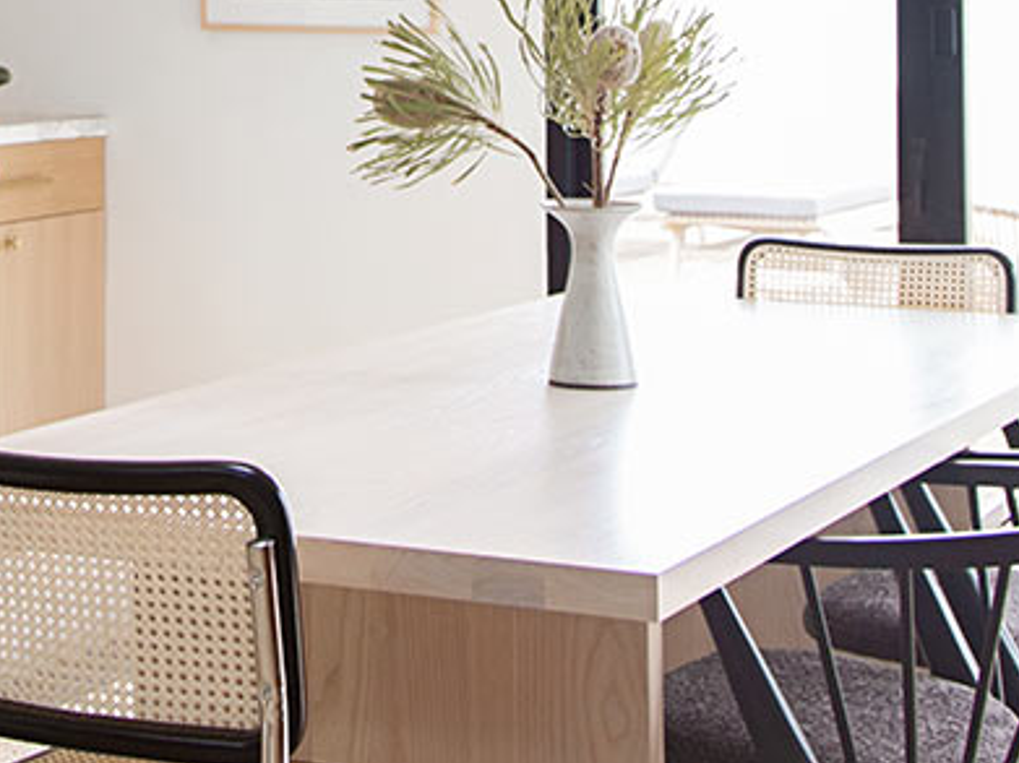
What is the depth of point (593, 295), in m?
3.477
